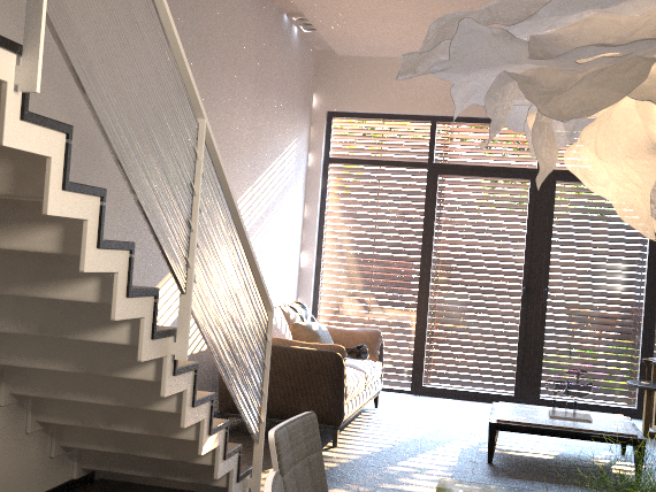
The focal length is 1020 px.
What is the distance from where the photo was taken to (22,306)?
3965 mm

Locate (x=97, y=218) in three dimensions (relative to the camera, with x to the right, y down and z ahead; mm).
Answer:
(-758, -89, 3309)

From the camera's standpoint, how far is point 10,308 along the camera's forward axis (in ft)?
13.0

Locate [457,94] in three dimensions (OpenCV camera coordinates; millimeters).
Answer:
(300, -352, 2395)

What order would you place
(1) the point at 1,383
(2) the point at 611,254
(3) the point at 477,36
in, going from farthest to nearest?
(2) the point at 611,254
(1) the point at 1,383
(3) the point at 477,36

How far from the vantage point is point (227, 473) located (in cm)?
531

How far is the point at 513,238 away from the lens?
10.6 m

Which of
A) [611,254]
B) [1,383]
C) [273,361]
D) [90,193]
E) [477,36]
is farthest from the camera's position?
[611,254]

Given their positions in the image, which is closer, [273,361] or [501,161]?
[273,361]

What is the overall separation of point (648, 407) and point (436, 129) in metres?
3.53

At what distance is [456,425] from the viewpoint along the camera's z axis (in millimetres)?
8807

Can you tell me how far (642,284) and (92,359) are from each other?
7378mm

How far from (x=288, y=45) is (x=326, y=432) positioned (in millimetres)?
3735

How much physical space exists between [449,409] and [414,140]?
9.42ft

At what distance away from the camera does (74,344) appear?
13.9ft

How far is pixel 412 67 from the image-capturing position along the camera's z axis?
7.10 feet

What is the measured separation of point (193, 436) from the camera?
187 inches

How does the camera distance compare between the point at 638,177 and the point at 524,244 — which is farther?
the point at 524,244

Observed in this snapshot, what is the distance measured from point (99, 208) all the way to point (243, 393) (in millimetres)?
2027

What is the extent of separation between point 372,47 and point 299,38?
2.35ft

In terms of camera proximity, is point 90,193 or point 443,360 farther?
point 443,360

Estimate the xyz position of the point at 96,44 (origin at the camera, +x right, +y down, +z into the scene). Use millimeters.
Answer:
(-708, -617, 3075)

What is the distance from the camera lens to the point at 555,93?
1907 mm
